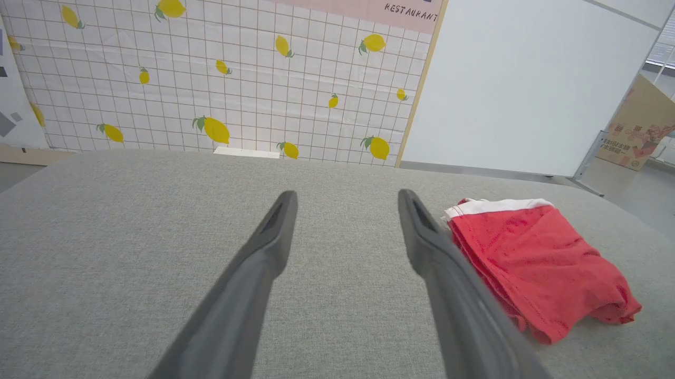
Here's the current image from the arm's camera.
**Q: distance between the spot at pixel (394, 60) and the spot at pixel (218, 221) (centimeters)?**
Around 76.5 cm, point to point.

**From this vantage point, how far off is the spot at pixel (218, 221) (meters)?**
About 0.273 m.

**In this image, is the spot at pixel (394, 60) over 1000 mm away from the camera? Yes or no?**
No.

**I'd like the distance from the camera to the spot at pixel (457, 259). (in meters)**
I'd estimate 0.071 m.

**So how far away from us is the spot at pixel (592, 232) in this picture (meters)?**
Around 0.378 m.

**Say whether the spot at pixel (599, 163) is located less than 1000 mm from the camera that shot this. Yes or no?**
No.

